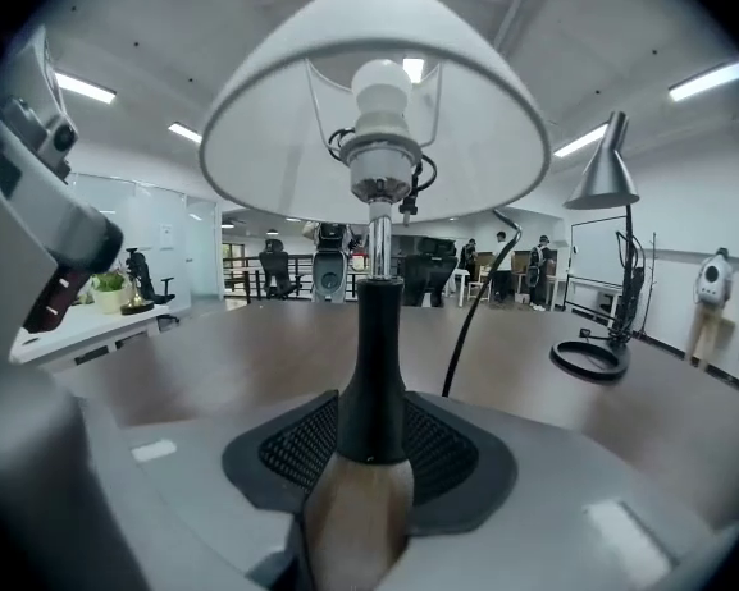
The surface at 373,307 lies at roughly 13 cm from the camera.
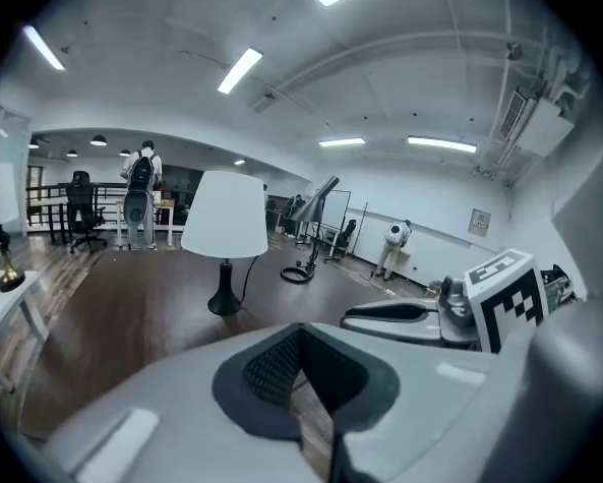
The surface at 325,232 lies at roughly 439 cm from the camera.
